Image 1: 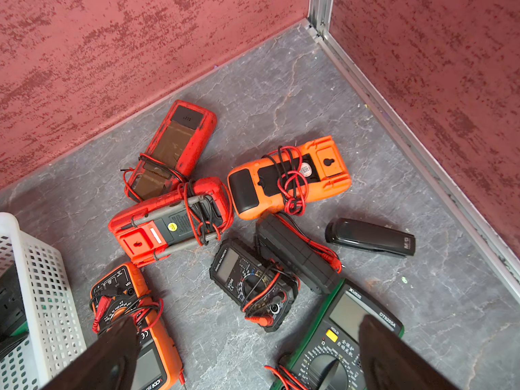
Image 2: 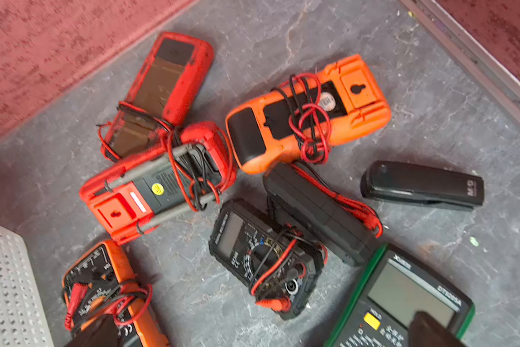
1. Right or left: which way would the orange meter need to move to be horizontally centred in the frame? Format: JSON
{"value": "left"}
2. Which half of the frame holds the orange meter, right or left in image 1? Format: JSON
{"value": "left"}
